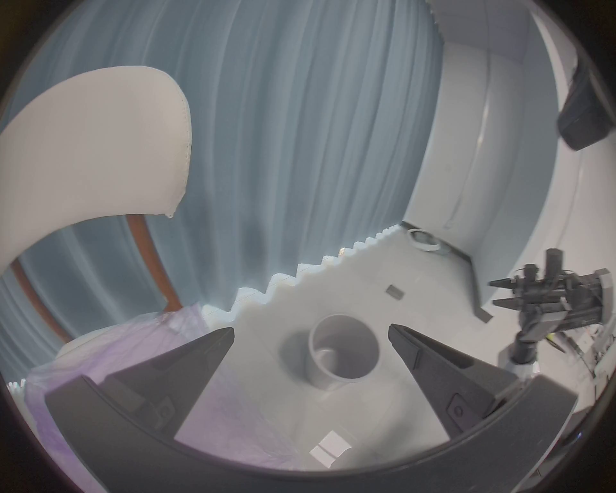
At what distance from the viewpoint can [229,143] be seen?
0.39 m

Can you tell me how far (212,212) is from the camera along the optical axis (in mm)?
413

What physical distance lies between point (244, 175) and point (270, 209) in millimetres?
145

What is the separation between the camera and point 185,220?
0.43 meters

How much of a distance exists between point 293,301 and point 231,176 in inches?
25.46

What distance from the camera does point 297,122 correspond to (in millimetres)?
541

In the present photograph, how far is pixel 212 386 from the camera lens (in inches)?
16.78

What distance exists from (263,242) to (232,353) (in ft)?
1.52

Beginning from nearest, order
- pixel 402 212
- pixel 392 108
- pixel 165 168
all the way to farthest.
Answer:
pixel 165 168 → pixel 392 108 → pixel 402 212

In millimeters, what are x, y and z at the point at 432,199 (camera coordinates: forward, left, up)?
(1720, -1544, 589)

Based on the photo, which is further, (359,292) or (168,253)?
(359,292)

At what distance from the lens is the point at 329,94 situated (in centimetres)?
47.6

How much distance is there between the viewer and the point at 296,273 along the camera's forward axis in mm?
925

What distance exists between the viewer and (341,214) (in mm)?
1006

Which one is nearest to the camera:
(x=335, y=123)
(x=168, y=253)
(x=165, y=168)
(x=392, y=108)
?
(x=165, y=168)

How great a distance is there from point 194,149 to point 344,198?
2.623 ft

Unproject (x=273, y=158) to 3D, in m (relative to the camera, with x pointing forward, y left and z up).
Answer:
(0.475, 0.107, 0.276)

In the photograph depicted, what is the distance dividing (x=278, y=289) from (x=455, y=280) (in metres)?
1.57

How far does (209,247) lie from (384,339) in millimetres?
863

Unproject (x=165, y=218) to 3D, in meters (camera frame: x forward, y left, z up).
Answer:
(0.347, 0.374, 0.076)

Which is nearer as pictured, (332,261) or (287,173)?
(287,173)

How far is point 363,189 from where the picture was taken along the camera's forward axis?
3.397ft

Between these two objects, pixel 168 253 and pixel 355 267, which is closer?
pixel 168 253
